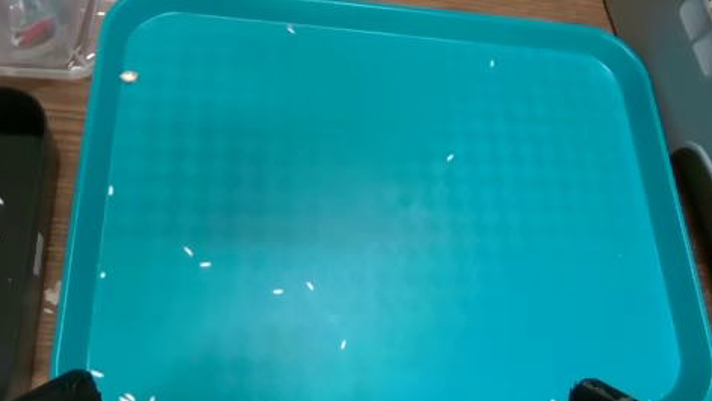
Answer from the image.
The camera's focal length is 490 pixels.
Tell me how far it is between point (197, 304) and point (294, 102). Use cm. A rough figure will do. About 15 cm
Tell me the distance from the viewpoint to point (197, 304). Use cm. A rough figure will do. About 29 cm
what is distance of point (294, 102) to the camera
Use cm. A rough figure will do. About 35 cm
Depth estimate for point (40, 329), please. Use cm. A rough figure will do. About 27 cm
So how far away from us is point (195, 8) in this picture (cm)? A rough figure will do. About 35 cm
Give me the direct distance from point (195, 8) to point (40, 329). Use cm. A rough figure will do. About 24 cm
